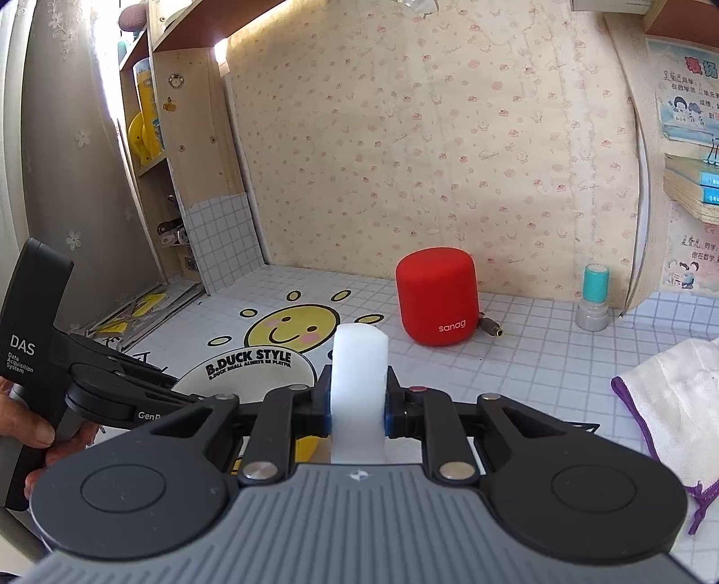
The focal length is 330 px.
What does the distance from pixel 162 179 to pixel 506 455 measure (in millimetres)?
773

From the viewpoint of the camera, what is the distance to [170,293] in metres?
0.60

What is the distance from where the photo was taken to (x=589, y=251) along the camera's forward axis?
299 millimetres

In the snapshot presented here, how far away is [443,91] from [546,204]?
164 mm

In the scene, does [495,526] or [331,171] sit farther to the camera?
[331,171]

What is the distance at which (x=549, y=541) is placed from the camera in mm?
34

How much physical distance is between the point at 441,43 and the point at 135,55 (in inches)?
23.36

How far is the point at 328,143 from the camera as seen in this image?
0.43m

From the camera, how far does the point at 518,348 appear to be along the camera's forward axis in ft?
0.95

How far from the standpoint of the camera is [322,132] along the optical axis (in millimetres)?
422

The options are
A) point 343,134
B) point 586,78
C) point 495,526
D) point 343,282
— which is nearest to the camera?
point 495,526

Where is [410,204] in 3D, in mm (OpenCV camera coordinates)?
(62, -111, 407)

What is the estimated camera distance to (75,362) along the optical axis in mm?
134

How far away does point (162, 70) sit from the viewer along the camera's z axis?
393mm

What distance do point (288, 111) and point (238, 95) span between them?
0.440 ft

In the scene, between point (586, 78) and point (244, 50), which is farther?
point (244, 50)

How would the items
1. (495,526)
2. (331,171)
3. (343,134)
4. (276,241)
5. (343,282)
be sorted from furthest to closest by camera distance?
(276,241) > (343,282) > (331,171) > (343,134) > (495,526)

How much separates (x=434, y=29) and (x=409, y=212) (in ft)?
0.76

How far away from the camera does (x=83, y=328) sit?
0.50 metres

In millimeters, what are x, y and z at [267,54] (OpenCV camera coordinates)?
(-145, -371, 411)

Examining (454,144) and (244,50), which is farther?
(244,50)

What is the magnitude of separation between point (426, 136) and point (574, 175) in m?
0.17

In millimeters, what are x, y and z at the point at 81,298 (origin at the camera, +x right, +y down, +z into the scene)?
(-559, 10, 500)
